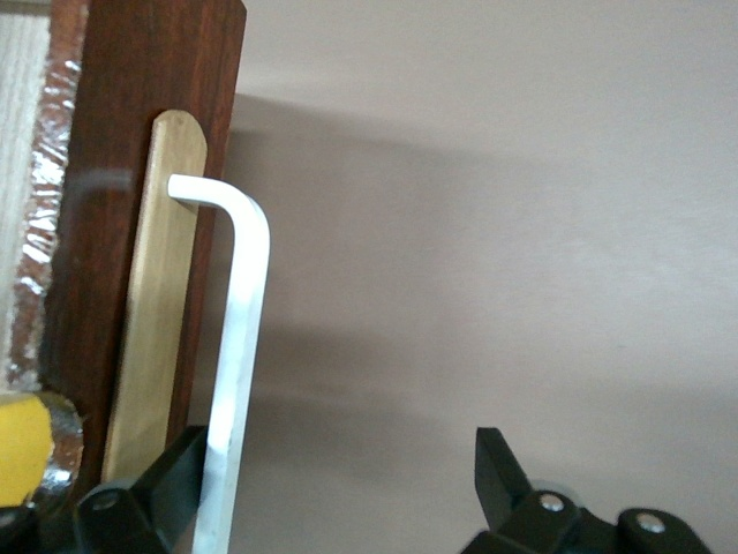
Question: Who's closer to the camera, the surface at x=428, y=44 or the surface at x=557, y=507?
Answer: Closer: the surface at x=557, y=507

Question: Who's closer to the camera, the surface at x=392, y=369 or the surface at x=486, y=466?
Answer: Closer: the surface at x=486, y=466

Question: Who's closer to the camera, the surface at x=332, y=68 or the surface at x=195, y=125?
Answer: Closer: the surface at x=195, y=125

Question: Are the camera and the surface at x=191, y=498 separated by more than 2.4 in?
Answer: Yes

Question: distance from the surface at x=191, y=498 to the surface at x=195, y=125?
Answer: Roughly 4.8 in.

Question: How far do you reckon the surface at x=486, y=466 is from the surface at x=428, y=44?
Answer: ~10.0 in

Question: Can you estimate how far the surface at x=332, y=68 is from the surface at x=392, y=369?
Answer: Roughly 7.8 in in a straight line.

